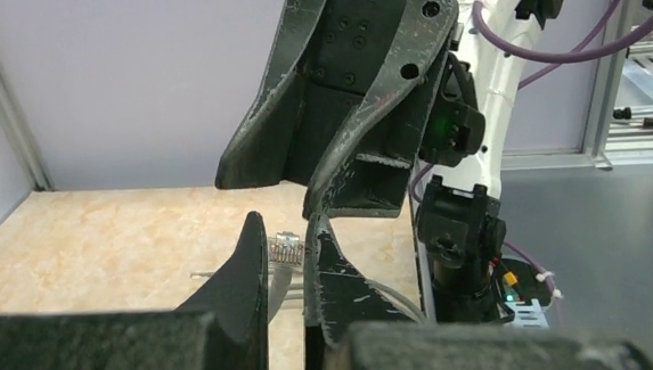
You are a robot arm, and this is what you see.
Depth reading at point (x=109, y=326)? I need it in millimeters. Roughly is fine. Leave out the unit.
33

distance camera point (x=59, y=13)
I need it in millimeters. Roughly is fine. Leave out the unit.
774

Estimate the distance between the camera and point (x=203, y=82). I need it in millimeters. Roughly is fine. Leave out the unit.
826

Tell me the distance from the camera to point (x=256, y=257). I need it in millimeters. Roughly is fine. Leave out the unit.
105

Tell me how far into the scene point (x=108, y=9) sits, measured from the camera. I need it in millimeters. Roughly is fine. Leave out the unit.
766

How far is point (x=498, y=123) from me, looking through this camera? I need it in millimeters. Roughly is fine. Leave out the unit.
516

i need the depth for point (x=565, y=313)
I need it in millimeters. Roughly is fine. Leave out the unit.
574

